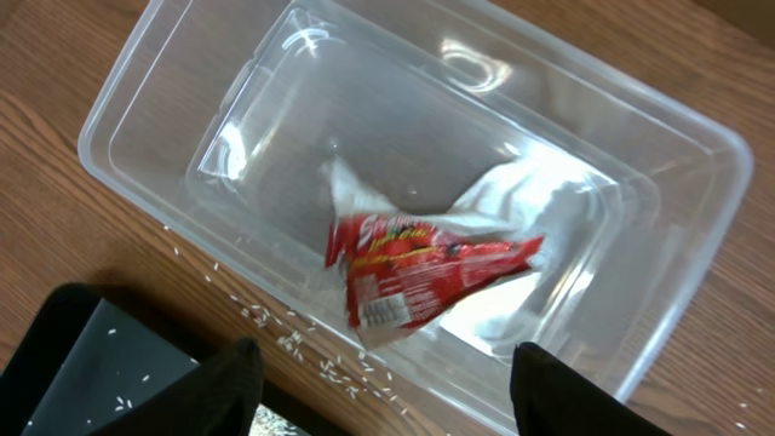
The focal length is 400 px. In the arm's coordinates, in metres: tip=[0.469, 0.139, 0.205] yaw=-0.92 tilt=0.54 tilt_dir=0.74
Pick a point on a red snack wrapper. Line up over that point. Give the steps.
Red snack wrapper: at (400, 260)
Going straight down, the gripper lands at: (403, 286)
Error right in the picture ≈ -0.001 m
Error up in the picture ≈ 0.021 m
Picture right, in the arm's axes = (cos(yaw), sin(yaw)) = (cos(-0.92), sin(-0.92)) = (0.606, -0.796)
Picture up, in the arm's axes = (-sin(yaw), cos(yaw)) = (0.796, 0.606)
Move = error right * picture right + error up * picture up = -0.001 * (0.606, -0.796) + 0.021 * (0.796, 0.606) = (0.016, 0.014) m
Target = tip + move = (0.469, 0.139) + (0.016, 0.014) = (0.485, 0.153) m
Distance to move = sqrt(0.016^2 + 0.014^2) = 0.021 m
Lined up before moving (within 0.02 m)? 0.021 >= 0.02, so no
